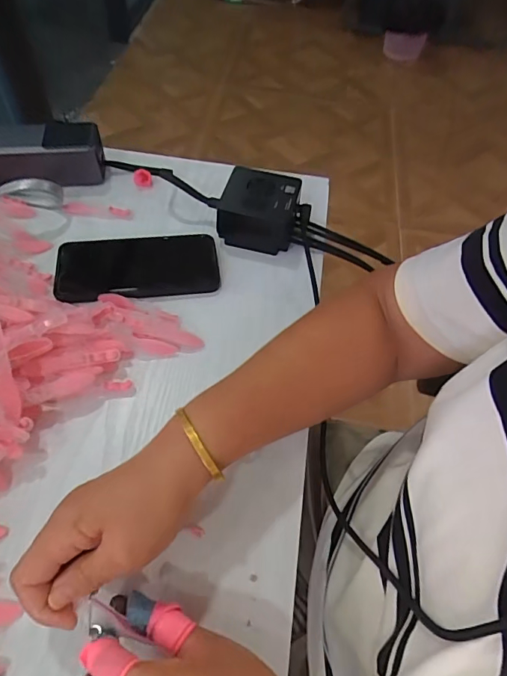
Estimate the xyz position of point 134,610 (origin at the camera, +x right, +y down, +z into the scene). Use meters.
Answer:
(-0.069, 0.158, 0.260)

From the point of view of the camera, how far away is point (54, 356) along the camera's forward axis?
375mm

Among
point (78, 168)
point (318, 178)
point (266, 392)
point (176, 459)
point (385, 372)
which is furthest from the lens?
point (318, 178)

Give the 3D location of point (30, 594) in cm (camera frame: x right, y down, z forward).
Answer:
(-12.5, 14.3, 25.0)

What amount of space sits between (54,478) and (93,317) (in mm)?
140

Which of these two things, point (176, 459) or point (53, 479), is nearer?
point (176, 459)

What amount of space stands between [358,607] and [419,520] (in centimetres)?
9.4

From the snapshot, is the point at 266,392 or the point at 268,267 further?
the point at 268,267

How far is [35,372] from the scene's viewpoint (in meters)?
0.370

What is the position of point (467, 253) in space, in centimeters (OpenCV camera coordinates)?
(13.5, -5.4, 28.2)

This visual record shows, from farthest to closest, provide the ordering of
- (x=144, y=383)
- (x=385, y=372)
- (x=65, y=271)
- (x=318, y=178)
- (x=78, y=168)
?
(x=318, y=178) > (x=78, y=168) > (x=65, y=271) > (x=144, y=383) > (x=385, y=372)

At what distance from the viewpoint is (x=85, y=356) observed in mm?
380

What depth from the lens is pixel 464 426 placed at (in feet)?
0.851

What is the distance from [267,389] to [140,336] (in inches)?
6.13

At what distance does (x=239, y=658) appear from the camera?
0.246 meters

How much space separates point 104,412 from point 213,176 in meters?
0.348

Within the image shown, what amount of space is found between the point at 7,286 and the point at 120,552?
28.2 centimetres

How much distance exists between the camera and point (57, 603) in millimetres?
253

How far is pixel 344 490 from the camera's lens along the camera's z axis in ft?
1.544

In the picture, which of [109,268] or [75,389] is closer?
[75,389]

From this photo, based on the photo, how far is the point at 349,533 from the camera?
35.9 centimetres

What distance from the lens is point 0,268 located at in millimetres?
428

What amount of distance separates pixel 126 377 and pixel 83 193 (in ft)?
0.843
